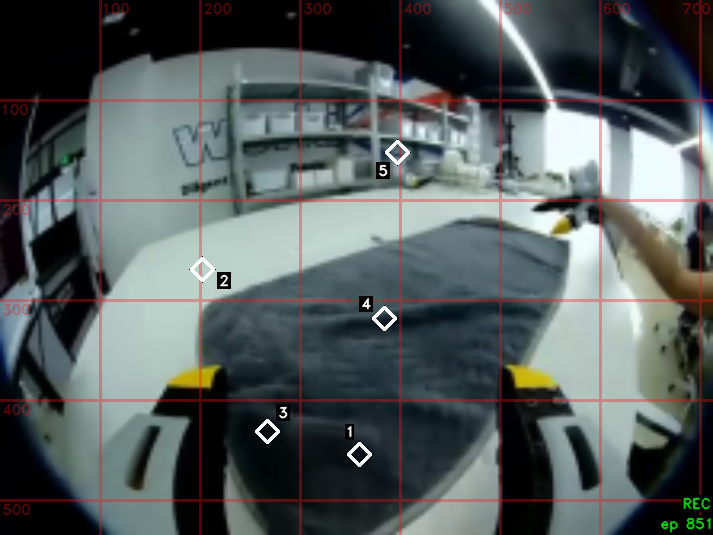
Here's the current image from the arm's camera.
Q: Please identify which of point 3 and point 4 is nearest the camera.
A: Point 3
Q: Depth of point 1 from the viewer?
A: Around 114 mm
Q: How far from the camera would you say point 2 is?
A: Around 401 mm
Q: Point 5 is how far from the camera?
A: Around 3461 mm
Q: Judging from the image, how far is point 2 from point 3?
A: Around 391 mm
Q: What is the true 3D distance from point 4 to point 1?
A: Around 147 mm
